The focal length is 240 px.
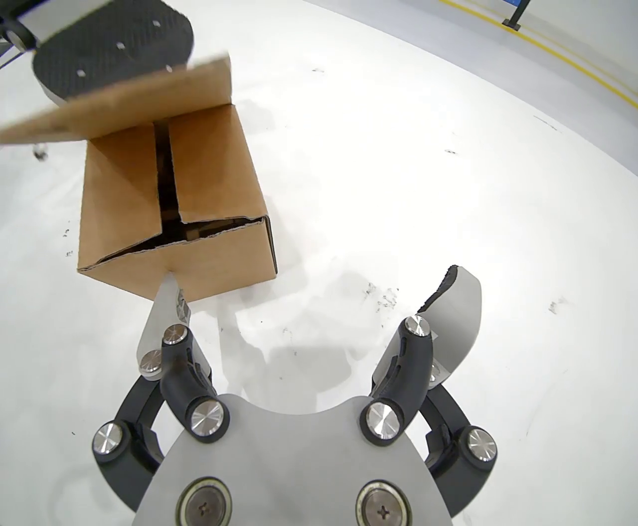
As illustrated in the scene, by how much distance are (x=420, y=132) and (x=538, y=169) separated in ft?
0.408

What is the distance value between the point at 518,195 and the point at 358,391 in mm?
226

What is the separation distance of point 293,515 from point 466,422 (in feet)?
0.210

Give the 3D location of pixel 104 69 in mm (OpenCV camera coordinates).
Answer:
(-74, -69, 82)

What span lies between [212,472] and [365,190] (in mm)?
202

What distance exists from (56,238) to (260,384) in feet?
0.652

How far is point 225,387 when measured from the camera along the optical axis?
150 mm

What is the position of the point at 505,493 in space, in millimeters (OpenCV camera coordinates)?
(121, 143, 130)

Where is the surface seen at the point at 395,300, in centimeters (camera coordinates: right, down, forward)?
(6.3, 3.1, 17.3)

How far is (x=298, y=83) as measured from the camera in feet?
0.846

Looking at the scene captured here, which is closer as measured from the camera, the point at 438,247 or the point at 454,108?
the point at 438,247

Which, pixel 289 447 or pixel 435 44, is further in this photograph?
pixel 435 44

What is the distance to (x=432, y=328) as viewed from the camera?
2.96 inches

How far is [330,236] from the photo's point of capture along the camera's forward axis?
19.1 centimetres

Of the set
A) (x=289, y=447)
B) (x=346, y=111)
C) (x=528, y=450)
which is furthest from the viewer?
(x=346, y=111)

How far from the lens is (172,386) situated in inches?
2.80

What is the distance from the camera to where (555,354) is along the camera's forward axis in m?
0.160

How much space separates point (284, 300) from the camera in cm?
17.2

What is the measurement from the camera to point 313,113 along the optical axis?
0.790 feet

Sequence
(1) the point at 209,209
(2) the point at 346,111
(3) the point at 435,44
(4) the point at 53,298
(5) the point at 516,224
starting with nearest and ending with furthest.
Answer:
(1) the point at 209,209, (4) the point at 53,298, (5) the point at 516,224, (2) the point at 346,111, (3) the point at 435,44

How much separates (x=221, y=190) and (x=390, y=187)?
152 mm

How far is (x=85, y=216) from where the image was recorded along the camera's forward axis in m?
0.105

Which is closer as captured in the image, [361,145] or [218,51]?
[361,145]
